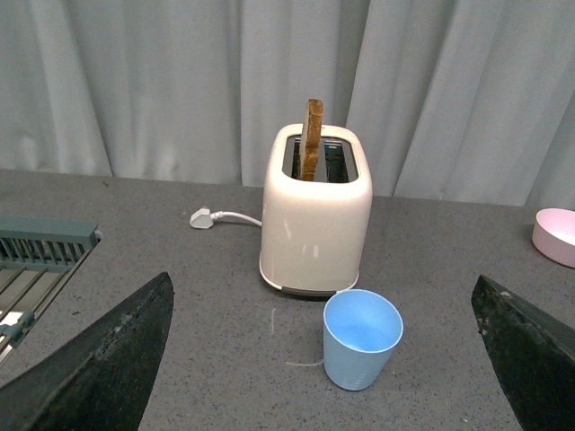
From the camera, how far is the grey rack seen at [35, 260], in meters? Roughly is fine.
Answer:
0.59 m
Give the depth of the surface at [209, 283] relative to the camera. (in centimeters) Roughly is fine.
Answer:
50 cm
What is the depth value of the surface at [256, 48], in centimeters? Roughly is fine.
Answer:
59 cm
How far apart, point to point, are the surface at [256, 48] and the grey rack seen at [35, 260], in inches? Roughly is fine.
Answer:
20 in
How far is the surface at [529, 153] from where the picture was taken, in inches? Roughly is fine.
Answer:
26 in
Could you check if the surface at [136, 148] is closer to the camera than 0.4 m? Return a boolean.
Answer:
false
